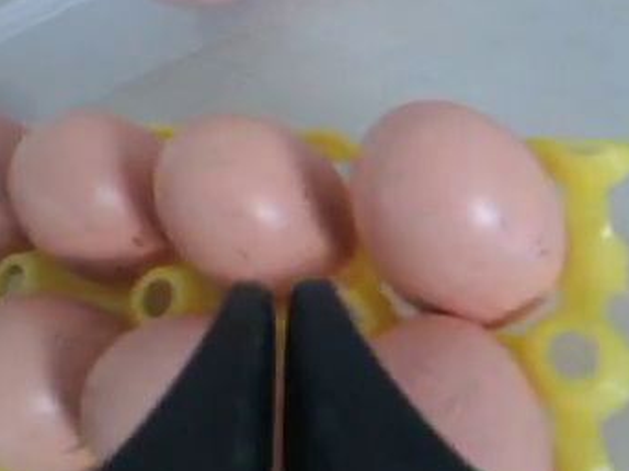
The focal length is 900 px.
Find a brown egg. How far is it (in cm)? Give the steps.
Pixel: (460, 221)
Opposite edges: (390, 112), (521, 309)
Apparent span = sqrt((521 - 390)^2 + (309 - 112)^2) = 237 px
Real span: about 4.7 cm
Depth = focal length * real span / apparent span = 900 * 4.7 / 237 = 17.8 cm
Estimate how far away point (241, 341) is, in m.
0.098
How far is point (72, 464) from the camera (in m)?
0.205
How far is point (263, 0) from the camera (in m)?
0.285
